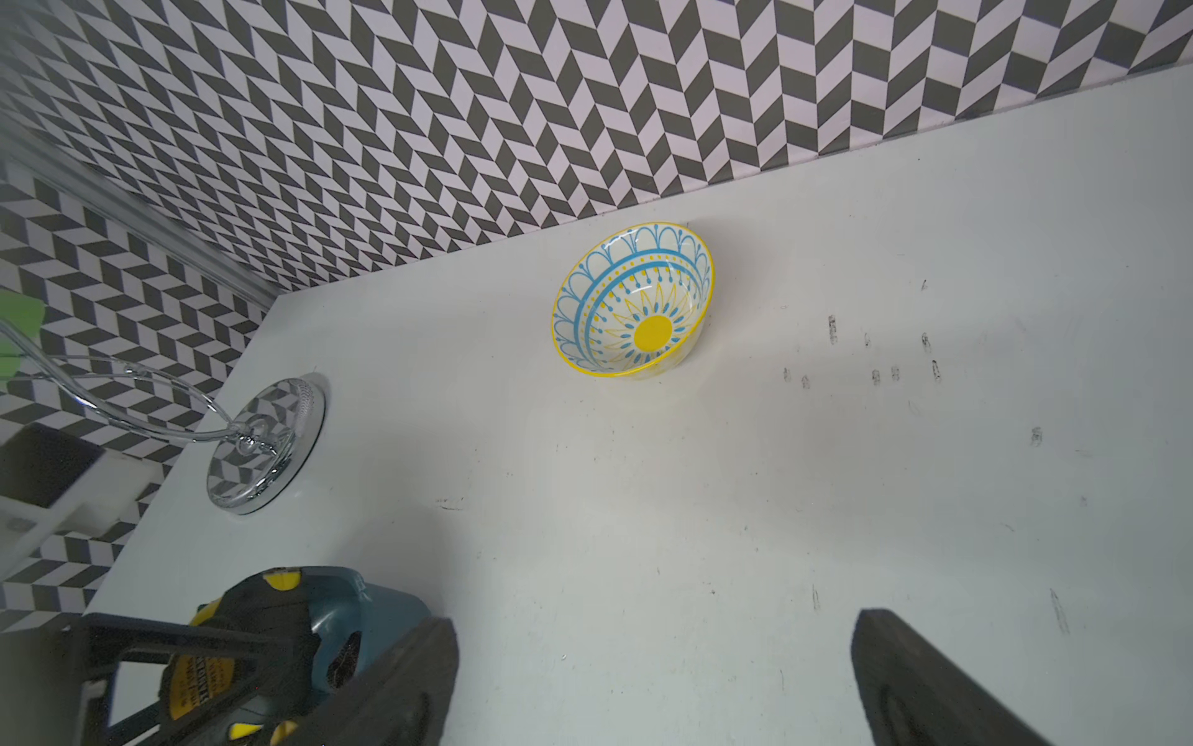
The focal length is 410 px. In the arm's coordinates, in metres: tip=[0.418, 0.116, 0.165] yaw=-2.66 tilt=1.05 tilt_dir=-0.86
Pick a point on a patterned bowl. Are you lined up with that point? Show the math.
Patterned bowl: pixel (635, 293)
Spot straight below the gripper: (735, 645)
Gap right in the image ≈ -0.045 m
Gap up in the image ≈ 0.228 m
Image right, in the arm's axes = (cos(yaw), sin(yaw)) = (cos(-2.66), sin(-2.66)) = (-0.886, -0.463)
Image up, in the arm's axes = (-sin(yaw), cos(yaw)) = (0.463, -0.886)
Move = gap right × image right + gap up × image up = -0.045 × (-0.886, -0.463) + 0.228 × (0.463, -0.886) = (0.145, -0.181) m
Goal = tip + move = (0.418, 0.116) + (0.145, -0.181) = (0.563, -0.065) m
Length of the move = √(0.145² + (-0.181)²) = 0.232 m
Lined up (within 0.02 m)? 0.232 ≥ 0.02, so no
